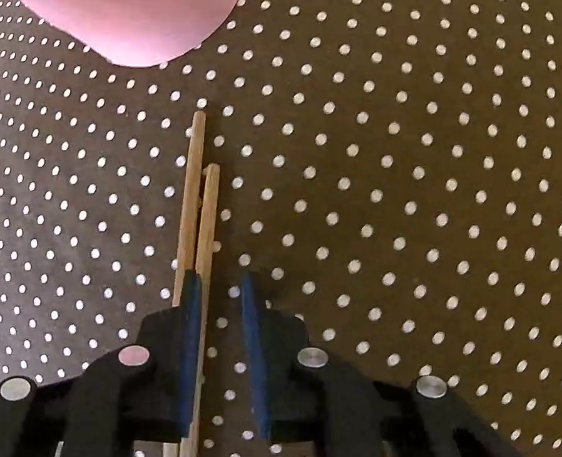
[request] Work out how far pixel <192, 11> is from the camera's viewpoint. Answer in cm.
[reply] 11.5 centimeters
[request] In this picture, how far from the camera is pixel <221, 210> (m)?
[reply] 0.122 meters
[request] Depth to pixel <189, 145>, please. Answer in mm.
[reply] 124 millimeters
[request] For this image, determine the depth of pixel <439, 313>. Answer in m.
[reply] 0.108 meters
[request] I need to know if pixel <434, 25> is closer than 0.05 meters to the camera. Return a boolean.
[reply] False
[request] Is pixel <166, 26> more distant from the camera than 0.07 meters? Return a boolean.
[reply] True
